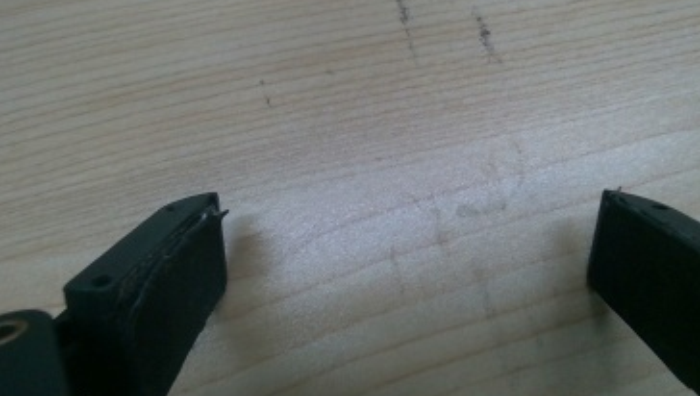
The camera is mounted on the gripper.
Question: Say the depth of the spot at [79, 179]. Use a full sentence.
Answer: In this image, the depth of the spot at [79, 179] is roughly 11.5 centimeters.

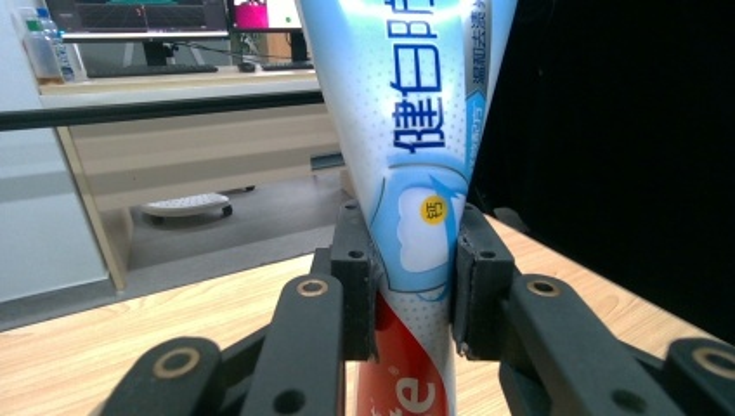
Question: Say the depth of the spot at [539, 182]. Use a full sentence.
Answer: In this image, the depth of the spot at [539, 182] is roughly 138.0 centimeters.

